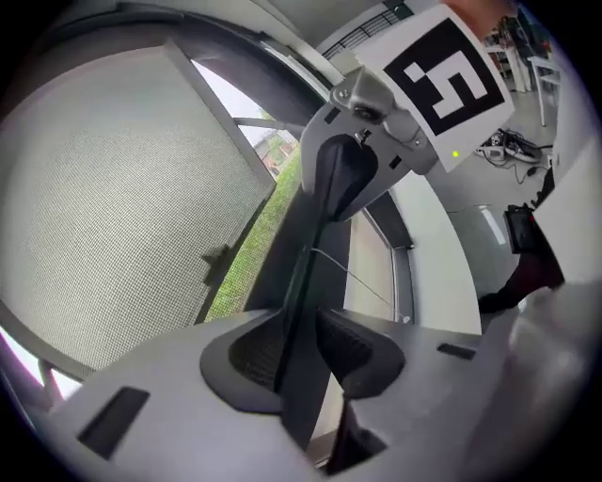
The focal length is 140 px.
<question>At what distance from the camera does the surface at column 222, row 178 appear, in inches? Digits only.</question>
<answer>16.1</answer>
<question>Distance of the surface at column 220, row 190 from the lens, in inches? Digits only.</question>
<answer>15.9</answer>
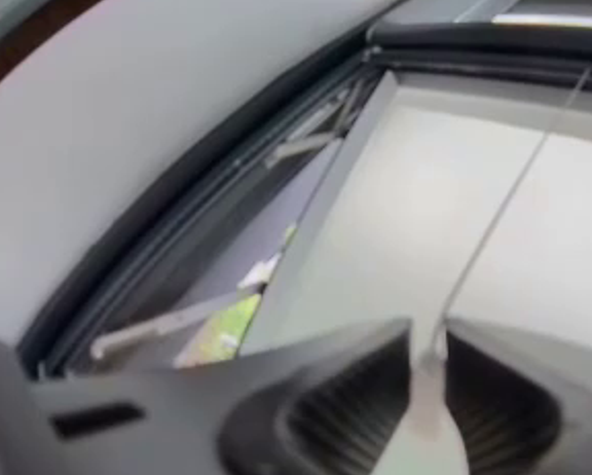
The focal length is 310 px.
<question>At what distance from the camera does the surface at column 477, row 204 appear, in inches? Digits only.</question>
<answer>15.3</answer>
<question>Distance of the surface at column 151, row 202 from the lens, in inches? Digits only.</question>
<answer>19.2</answer>
